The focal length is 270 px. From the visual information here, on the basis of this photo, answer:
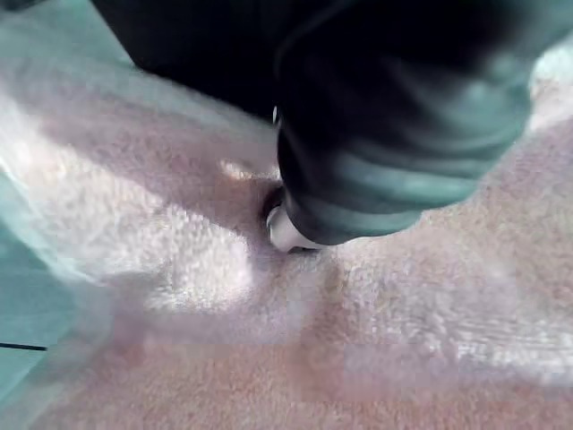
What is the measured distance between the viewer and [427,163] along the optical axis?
7.1 centimetres

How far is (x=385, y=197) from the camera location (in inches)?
3.02

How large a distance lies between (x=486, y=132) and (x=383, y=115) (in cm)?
3.1

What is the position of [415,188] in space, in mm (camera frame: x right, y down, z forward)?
(36, -10, 81)

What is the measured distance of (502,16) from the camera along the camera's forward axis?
0.130ft

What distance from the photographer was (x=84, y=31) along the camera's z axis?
0.424ft

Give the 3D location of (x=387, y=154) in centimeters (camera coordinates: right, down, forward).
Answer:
(2.1, -1.6, 6.2)

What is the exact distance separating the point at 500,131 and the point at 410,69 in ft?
0.105

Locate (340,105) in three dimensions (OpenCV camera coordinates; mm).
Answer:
(10, -26, 59)

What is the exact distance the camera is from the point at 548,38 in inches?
1.71

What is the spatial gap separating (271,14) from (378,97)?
0.133ft

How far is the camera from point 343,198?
75mm

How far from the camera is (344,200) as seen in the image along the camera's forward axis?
2.98 inches

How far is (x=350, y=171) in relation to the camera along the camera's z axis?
69mm

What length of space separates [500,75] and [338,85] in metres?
0.030

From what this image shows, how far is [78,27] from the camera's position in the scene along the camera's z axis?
0.131 m
